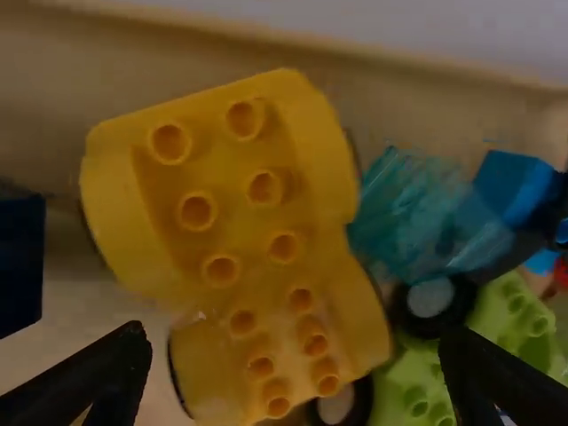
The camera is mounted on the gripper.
Prompt: Please verify whether the lens is less than 0.2 metres from the point at (183, 38). Write 1 for yes and 0 for no.
Response: 1

Prompt: please estimate depth for the point at (49, 26)
Response: Around 0.083 metres

Prompt: Distance of the point at (79, 35) from camera < 0.05 metres? Write 1 for yes and 0 for no.
Response: 0

Prompt: what depth is the point at (320, 249) at
Response: Around 0.093 metres

